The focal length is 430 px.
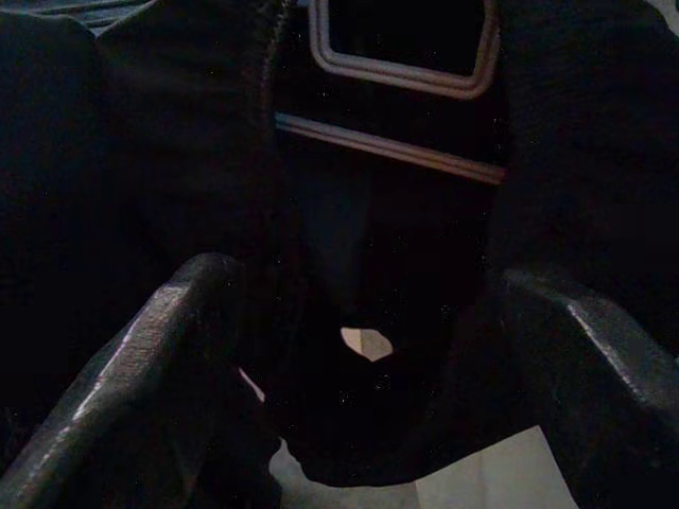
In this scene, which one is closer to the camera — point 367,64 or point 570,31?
point 570,31

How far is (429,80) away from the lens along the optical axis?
0.156 metres

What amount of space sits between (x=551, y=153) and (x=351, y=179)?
98mm

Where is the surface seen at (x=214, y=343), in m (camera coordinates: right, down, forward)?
(-0.024, 0.016, 0.079)

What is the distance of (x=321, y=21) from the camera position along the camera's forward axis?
160 millimetres

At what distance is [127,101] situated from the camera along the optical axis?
17.1 centimetres

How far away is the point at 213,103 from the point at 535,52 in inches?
4.49

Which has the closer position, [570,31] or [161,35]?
[570,31]

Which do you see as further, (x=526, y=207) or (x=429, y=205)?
(x=429, y=205)

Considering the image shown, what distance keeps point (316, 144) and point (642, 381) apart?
162 mm

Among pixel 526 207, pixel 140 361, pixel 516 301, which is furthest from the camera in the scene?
pixel 526 207

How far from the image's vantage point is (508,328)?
0.306 ft

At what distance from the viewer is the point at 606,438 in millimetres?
65

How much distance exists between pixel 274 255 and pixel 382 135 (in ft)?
0.242

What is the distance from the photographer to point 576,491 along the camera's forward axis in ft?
0.231

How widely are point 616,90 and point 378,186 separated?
0.345 feet

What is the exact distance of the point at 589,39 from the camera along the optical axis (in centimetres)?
11.1

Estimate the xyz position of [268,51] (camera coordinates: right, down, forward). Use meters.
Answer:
(-0.027, -0.073, 0.156)

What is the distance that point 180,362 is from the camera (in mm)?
66

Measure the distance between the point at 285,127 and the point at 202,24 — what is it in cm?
5.3

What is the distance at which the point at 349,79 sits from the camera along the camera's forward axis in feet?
0.566

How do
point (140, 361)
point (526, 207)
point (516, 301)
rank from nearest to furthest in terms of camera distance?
point (140, 361)
point (516, 301)
point (526, 207)

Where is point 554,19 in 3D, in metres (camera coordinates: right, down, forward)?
(0.055, -0.061, 0.112)
